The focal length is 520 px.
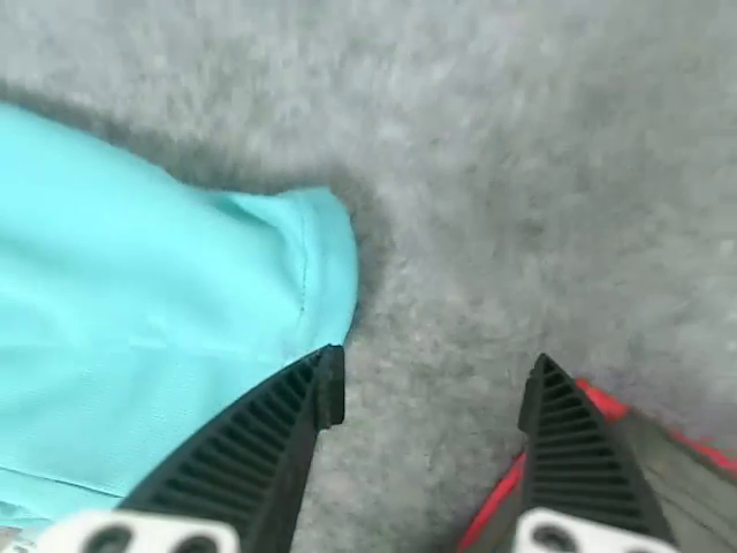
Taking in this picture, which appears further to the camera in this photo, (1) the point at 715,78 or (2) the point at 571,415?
(1) the point at 715,78

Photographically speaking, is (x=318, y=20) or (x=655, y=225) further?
(x=655, y=225)

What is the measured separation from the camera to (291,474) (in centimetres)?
9.7

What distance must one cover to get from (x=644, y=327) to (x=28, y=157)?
228mm

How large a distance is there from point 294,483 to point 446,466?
12.9 cm

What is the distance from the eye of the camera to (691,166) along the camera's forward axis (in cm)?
19.6

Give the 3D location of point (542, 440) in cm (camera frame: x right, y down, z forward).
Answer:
(3.0, 3.0, 9.6)

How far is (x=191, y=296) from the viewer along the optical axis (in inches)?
7.18

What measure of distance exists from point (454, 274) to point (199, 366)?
0.099 meters

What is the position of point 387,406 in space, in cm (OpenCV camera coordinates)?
(0.3, 5.1, 20.6)

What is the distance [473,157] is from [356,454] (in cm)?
12.5

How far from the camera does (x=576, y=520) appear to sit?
0.243ft

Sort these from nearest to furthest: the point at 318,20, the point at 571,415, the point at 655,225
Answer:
the point at 571,415, the point at 318,20, the point at 655,225

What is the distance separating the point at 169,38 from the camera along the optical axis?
171 mm

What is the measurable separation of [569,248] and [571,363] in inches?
1.86

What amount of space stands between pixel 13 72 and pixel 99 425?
0.409ft

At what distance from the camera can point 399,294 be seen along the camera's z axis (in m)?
0.197

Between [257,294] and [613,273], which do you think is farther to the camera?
[613,273]

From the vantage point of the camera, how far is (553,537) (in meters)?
0.073

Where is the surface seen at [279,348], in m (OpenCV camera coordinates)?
(-0.035, 0.025, 0.182)

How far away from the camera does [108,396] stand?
19.0 cm

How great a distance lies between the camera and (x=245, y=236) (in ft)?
0.568

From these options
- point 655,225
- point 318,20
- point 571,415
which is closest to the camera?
point 571,415
